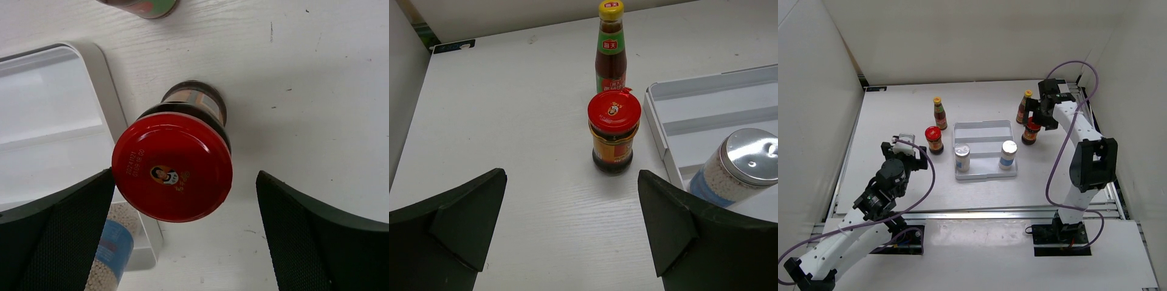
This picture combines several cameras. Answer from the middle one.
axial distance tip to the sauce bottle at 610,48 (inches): 10
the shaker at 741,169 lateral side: right
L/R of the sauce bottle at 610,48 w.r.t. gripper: right
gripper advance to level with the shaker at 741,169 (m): 0.04
